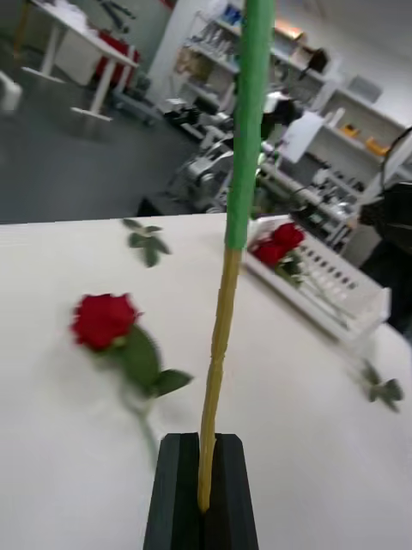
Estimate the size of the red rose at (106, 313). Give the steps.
Actual size ≈ 7.1 cm
Edges: (76, 335), (128, 299)
Apparent size = √((128 - 76)² + (335 - 299)²) = 63 px
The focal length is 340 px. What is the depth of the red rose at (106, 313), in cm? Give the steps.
Distance from the camera = focal length × actual size / apparent size = 340 × 7.1 / 63 = 38.3 cm
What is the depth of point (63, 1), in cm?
426.6
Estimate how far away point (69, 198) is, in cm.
235.4
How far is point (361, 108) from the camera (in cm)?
520.9
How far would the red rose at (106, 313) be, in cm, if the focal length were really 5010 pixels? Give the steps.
Distance from the camera = focal length × actual size / apparent size = 5010 × 7.1 / 63 = 564.6 cm
